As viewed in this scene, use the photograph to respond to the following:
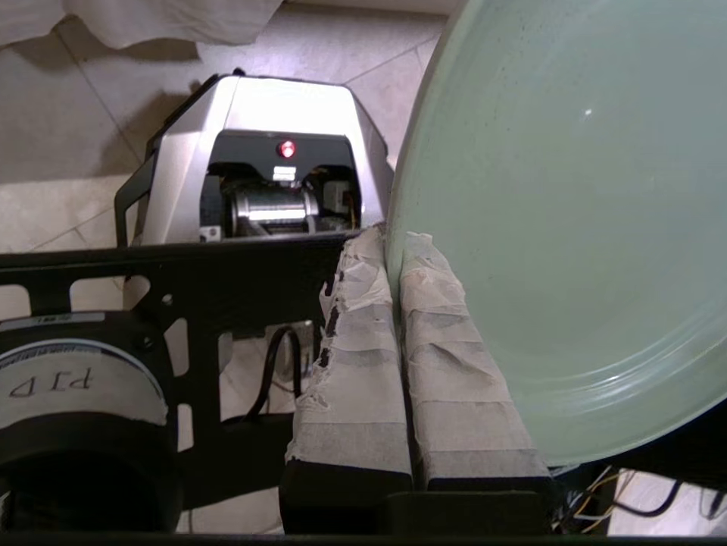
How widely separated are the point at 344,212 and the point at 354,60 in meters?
0.410

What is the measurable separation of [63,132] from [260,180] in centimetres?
40.1

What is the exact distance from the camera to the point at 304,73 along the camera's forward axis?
1115 millimetres

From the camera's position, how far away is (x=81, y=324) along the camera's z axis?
238 mm

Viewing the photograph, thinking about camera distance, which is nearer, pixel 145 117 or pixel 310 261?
pixel 310 261

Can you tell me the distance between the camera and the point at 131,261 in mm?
250

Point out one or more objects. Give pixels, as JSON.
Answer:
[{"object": "green plate", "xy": [607, 220]}]

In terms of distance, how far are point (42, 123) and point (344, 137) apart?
575 millimetres

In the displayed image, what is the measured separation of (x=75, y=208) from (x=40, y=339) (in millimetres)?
887

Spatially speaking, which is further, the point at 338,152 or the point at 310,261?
the point at 338,152

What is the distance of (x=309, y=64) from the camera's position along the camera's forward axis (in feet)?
3.650

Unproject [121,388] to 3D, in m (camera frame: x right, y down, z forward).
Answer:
(-0.111, 0.053, 0.221)

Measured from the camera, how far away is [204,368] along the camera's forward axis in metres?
0.279

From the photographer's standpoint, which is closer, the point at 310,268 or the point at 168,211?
the point at 310,268

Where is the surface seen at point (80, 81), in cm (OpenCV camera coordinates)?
(-54.0, -36.5, 92.3)

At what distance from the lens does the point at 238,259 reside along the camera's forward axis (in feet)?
0.878

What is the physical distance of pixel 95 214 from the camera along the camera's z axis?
3.291 feet

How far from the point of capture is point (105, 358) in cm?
22.9
